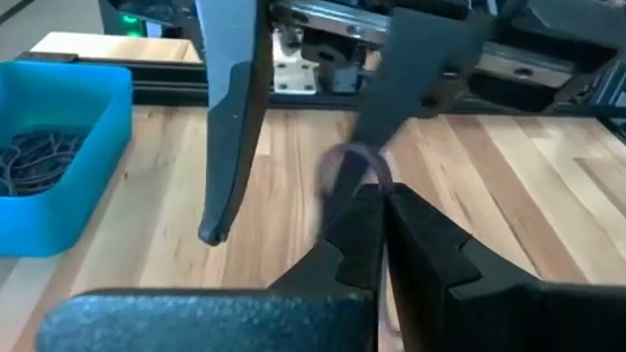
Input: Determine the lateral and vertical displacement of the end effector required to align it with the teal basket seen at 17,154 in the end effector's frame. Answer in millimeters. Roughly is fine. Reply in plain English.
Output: The sideways and vertical offset from the gripper's axis to the teal basket seen at 17,154 is 302 mm to the left and 90 mm down.
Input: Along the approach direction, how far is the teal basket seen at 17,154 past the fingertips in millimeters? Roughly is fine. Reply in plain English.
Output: Counting only the direction the gripper points, the teal basket seen at 17,154 is ahead of the jaw tips by 242 mm.
